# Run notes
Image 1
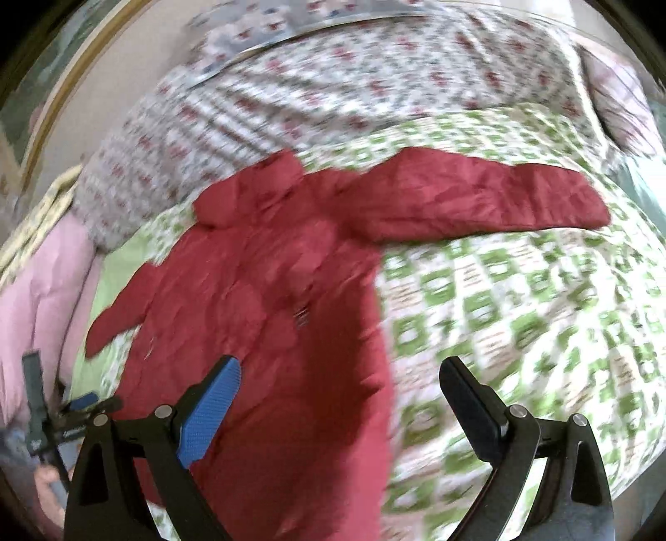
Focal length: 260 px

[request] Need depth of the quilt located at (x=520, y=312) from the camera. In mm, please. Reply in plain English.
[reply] The camera is 220 millimetres from the quilt located at (x=520, y=312).
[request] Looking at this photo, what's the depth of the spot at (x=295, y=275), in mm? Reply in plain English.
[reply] Depth: 326 millimetres.
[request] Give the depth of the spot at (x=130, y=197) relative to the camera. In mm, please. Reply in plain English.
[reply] Its depth is about 533 millimetres.
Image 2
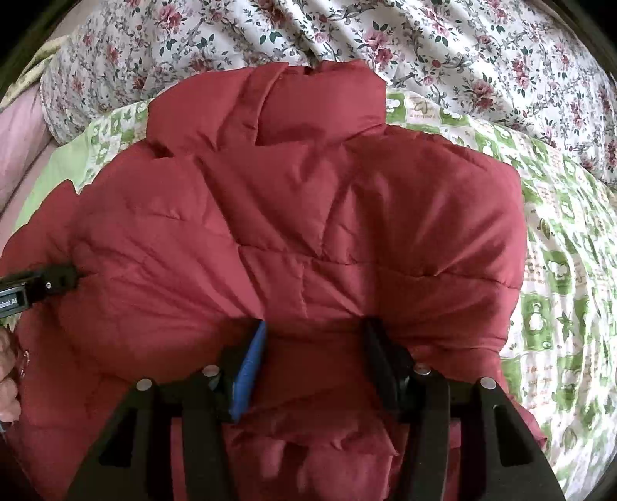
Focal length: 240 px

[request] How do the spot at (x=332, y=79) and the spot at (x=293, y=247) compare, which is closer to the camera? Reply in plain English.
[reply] The spot at (x=293, y=247), by the look of it.
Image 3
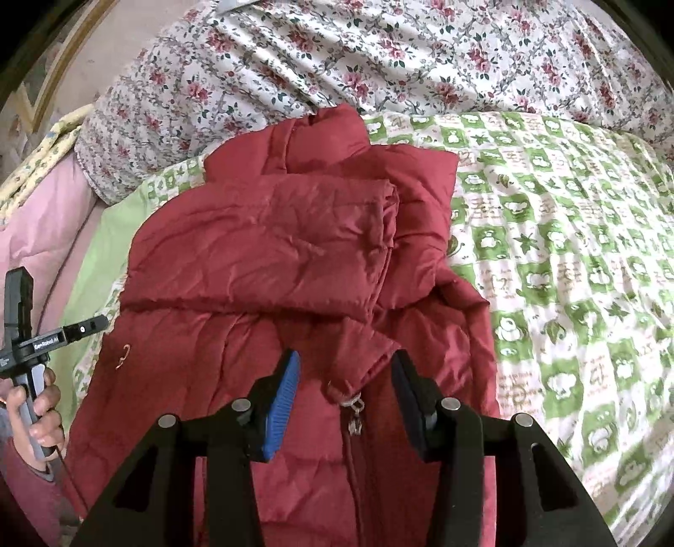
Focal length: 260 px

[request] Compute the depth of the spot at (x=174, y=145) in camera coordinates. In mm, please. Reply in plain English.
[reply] The depth is 400 millimetres.
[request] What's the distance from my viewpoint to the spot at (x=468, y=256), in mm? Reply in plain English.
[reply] About 219 millimetres.
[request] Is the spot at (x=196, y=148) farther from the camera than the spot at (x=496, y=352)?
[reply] Yes.
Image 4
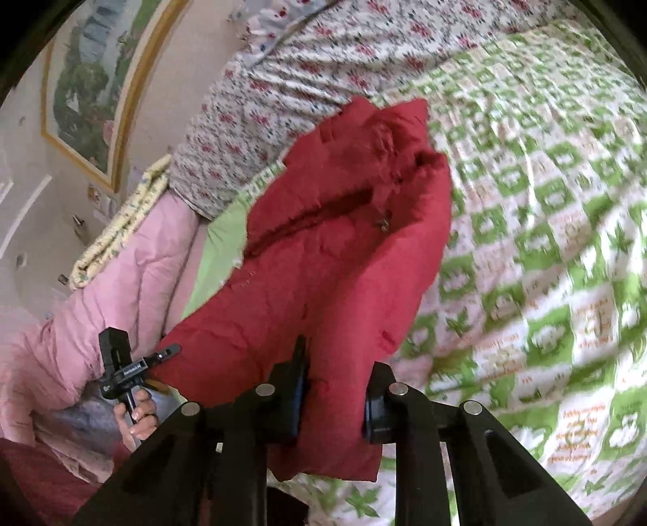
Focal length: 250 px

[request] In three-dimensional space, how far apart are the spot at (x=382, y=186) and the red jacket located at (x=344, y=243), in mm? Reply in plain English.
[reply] Straight line: 91 millimetres.
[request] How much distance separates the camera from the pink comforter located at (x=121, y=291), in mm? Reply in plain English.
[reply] About 592 millimetres from the camera.
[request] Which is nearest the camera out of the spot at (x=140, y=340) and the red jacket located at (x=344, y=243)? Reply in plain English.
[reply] The red jacket located at (x=344, y=243) is closer.
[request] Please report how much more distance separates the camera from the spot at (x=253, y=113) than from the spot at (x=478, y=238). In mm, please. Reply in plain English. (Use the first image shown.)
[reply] 147 millimetres farther.
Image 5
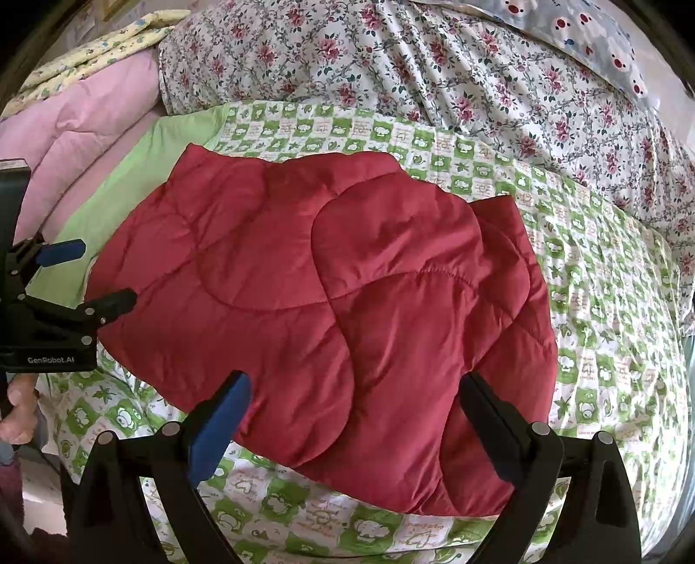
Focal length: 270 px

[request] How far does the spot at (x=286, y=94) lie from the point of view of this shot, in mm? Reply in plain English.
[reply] It's about 451 millimetres away.
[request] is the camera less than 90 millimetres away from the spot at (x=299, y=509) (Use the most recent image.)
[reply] No.
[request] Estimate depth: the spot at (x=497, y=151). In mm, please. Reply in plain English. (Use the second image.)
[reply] That's 186 millimetres.
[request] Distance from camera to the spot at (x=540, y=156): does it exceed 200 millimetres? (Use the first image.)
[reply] Yes.
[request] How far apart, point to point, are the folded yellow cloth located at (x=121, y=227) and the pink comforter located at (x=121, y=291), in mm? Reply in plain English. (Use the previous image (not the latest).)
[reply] Close to 291 millimetres.
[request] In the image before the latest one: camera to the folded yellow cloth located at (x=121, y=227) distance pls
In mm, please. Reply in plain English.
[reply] The folded yellow cloth located at (x=121, y=227) sits about 695 millimetres away.
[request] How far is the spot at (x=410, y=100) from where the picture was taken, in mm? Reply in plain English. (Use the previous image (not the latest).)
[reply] 332 millimetres, roughly.
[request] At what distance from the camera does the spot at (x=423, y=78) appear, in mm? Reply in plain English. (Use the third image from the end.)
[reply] Approximately 282 millimetres.
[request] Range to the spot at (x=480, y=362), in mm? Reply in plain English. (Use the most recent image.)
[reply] Roughly 162 millimetres.
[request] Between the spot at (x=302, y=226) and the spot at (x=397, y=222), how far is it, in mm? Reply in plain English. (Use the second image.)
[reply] Somewhere around 43 millimetres.
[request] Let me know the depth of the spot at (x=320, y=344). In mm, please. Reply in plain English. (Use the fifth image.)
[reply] I'd say 159 millimetres.
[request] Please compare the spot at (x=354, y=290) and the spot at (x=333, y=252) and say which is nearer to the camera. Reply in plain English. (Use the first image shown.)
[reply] The spot at (x=354, y=290) is closest.
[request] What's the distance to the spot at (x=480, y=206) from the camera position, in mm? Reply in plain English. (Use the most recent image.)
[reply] Approximately 252 millimetres.
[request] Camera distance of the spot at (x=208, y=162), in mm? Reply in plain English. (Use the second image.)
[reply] Depth: 124 millimetres.
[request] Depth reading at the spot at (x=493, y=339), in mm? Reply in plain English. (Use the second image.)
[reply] It's roughly 78 millimetres from the lens.
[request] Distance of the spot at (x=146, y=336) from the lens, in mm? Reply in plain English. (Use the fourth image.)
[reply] 666 millimetres, roughly.
